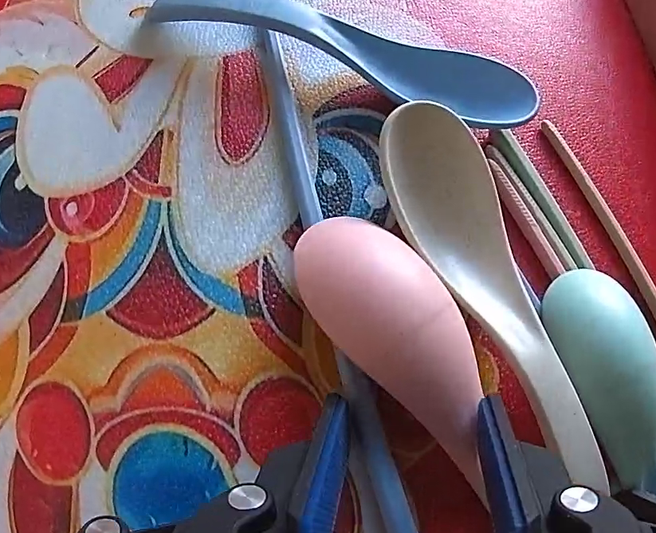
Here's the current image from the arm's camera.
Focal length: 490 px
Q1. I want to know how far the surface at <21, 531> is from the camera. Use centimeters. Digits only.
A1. 10.3

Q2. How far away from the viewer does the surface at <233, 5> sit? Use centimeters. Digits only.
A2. 14.9

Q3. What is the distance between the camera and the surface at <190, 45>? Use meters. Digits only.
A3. 0.163

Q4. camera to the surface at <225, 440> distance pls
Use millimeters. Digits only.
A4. 124

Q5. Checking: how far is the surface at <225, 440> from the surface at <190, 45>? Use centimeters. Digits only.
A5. 13.4

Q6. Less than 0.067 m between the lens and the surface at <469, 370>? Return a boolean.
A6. False

